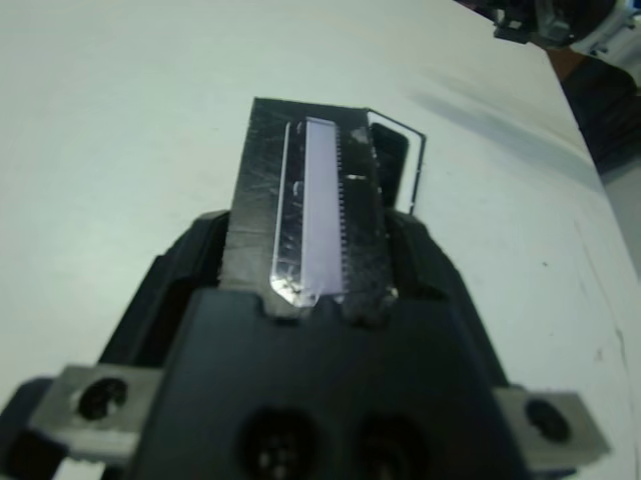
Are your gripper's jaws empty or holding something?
They appear to be holding a dark, flat-faced object with a pale strip on it.
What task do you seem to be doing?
Gripping or moving a dark object
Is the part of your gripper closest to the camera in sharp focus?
No, the closest part of the gripper looks blurry.
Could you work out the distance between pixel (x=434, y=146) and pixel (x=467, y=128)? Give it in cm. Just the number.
7.8
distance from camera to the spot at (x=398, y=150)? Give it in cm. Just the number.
20.7
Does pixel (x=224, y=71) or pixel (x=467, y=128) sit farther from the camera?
pixel (x=467, y=128)
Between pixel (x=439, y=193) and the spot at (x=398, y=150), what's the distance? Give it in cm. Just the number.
6.9
